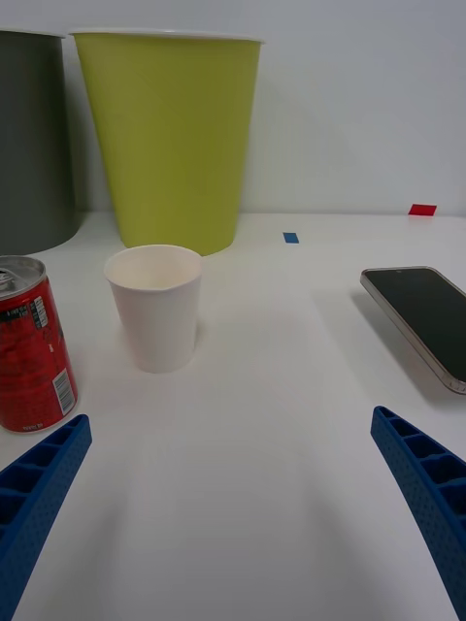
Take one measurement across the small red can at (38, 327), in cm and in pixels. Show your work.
Physical size ≈ 10.7 cm
Edges: (38, 261), (38, 429)
Apparent size = 429 - 261 = 168 px
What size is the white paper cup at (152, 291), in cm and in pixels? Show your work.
Physical size ≈ 9.9 cm
Edges: (152, 245), (152, 372)
Apparent size = 372 - 245 = 127 px
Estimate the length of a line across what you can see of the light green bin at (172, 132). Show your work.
Physical size ≈ 16.8 cm
Edges: (97, 131), (245, 148)
Apparent size = sqrt((245 - 97)^2 + (148 - 131)^2) = 149 px
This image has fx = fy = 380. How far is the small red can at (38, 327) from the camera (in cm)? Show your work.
Depth = focal length * physical size / apparent size = 380 * 10.7 / 168 = 24.2 cm
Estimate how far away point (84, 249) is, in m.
0.485
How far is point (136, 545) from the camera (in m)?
0.193
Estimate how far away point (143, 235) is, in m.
0.461
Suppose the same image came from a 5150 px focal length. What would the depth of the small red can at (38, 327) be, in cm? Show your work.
Depth = focal length * physical size / apparent size = 5150 * 10.7 / 168 = 328.0 cm
